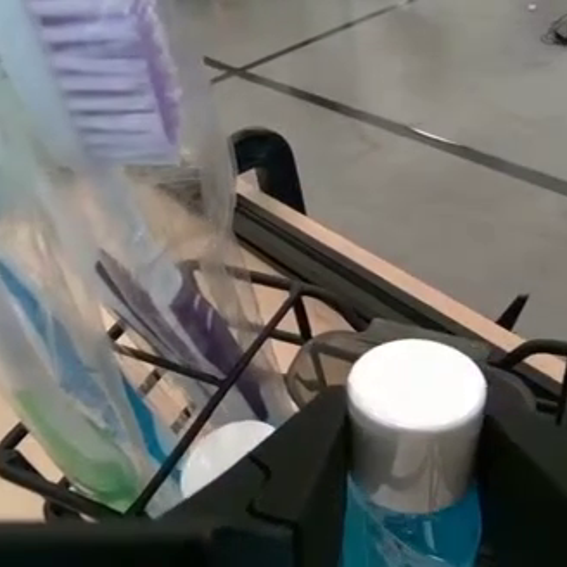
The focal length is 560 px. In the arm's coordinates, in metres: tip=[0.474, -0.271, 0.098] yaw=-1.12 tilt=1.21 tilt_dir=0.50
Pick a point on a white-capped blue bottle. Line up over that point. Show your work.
White-capped blue bottle: pixel (415, 381)
Where the gripper would land: (410, 407)
Gap right in the picture ~ 0.001 m
Gap up in the picture ~ -0.008 m (measured parallel to the ground, though from here the point appears above the landing spot)
Picture right, in the arm's axes = (cos(yaw), sin(yaw)) = (cos(-1.12), sin(-1.12)) = (0.436, -0.900)
Picture up, in the arm's axes = (-sin(yaw), cos(yaw)) = (0.900, 0.436)
Move = gap right * picture right + gap up * picture up = 0.001 * (0.436, -0.900) + (-0.008) * (0.900, 0.436) = (-0.007, -0.004) m
Goal = tip + move = (0.474, -0.271) + (-0.007, -0.004) = (0.467, -0.275) m
Length of the move = sqrt((-0.007)**2 + (-0.004)**2) = 0.008 m
Lined up before the move (within 0.02 m)? 0.008 < 0.02, so yes
